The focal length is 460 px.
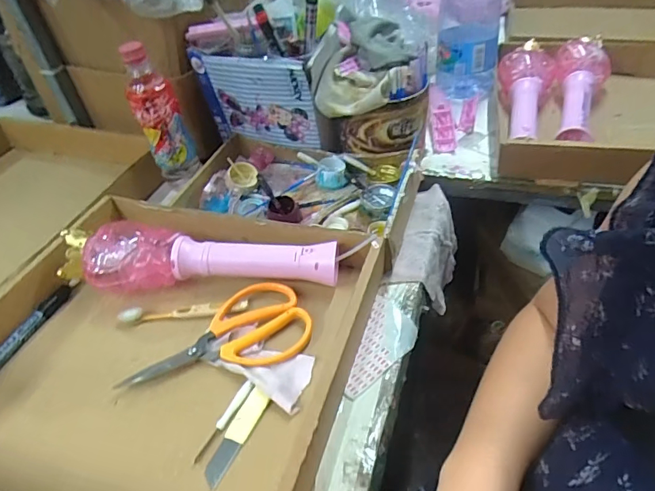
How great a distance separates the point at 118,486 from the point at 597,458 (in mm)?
350

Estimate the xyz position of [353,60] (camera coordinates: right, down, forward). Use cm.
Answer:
(3.4, -24.7, 61.1)

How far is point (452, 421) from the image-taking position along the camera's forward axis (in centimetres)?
106.6

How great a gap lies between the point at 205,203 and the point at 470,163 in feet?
1.269

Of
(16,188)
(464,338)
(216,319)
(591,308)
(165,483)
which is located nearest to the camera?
(591,308)

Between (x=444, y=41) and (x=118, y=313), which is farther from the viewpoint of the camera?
(x=444, y=41)

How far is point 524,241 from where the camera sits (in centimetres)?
83.8

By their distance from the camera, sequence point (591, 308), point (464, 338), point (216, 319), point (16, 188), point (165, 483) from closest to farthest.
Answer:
1. point (591, 308)
2. point (165, 483)
3. point (216, 319)
4. point (16, 188)
5. point (464, 338)

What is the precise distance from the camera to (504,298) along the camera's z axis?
83.2cm

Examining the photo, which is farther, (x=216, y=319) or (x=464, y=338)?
(x=464, y=338)

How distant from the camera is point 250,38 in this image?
1.902 ft

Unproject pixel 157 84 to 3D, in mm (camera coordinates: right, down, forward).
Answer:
(-217, -206, 583)

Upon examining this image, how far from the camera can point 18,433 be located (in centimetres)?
41.4

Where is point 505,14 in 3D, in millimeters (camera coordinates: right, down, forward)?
(415, -539, 1065)

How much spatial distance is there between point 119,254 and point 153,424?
0.629ft

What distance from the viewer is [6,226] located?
789 millimetres

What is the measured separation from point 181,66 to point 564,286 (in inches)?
23.23

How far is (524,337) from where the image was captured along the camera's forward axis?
0.382m

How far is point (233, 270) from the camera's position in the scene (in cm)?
51.0

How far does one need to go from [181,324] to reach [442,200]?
37.1 cm

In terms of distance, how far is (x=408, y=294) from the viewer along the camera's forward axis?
508 mm

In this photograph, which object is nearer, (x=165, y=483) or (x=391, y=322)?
(x=165, y=483)

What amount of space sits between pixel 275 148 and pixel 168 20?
8.52 inches
